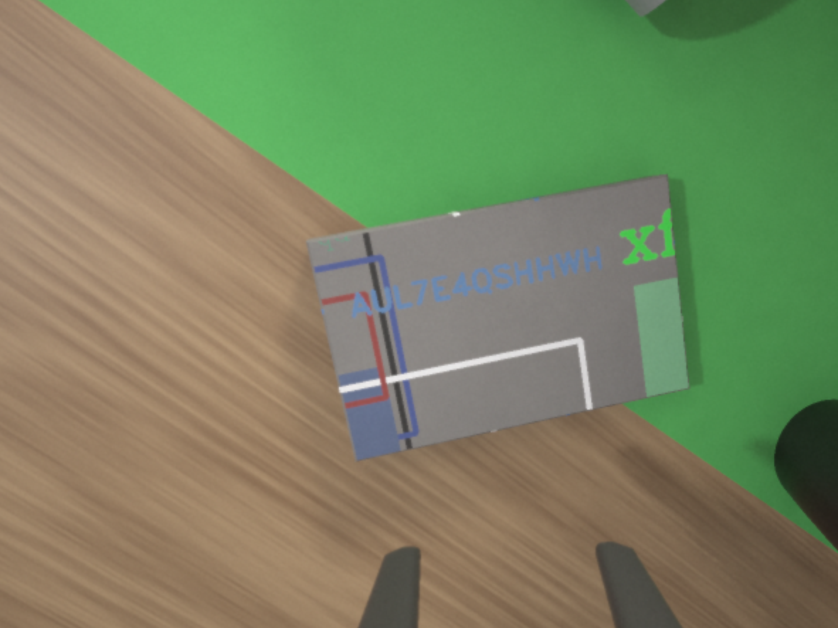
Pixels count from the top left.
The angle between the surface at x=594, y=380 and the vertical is 90 degrees.
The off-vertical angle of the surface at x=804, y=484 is 11 degrees.
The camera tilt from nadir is 11 degrees.
